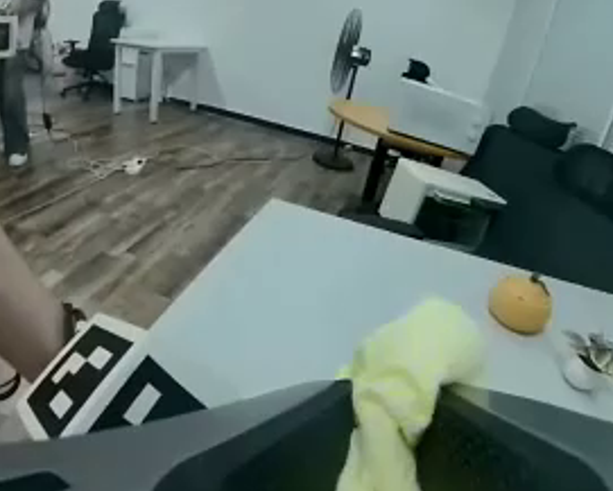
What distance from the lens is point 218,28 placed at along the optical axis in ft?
11.108

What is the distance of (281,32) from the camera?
324.2cm

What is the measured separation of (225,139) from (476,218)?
2.747 m

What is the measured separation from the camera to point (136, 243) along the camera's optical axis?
1736mm

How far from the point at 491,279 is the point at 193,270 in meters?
1.378

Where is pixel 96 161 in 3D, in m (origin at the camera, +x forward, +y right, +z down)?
(2.383, -1.576, -0.578)

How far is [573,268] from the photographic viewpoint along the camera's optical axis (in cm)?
76.1

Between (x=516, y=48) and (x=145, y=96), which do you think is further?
(x=145, y=96)

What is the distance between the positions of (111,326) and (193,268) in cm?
155.7

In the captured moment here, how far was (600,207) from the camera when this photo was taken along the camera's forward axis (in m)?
0.747

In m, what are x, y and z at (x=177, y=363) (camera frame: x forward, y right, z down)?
(0.349, -0.135, 0.121)

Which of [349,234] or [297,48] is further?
[297,48]

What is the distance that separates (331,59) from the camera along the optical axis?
3.243 m

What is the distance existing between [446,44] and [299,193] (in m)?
2.170

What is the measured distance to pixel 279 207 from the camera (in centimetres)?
68.0

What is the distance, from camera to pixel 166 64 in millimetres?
3734

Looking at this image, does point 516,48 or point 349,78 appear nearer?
point 516,48
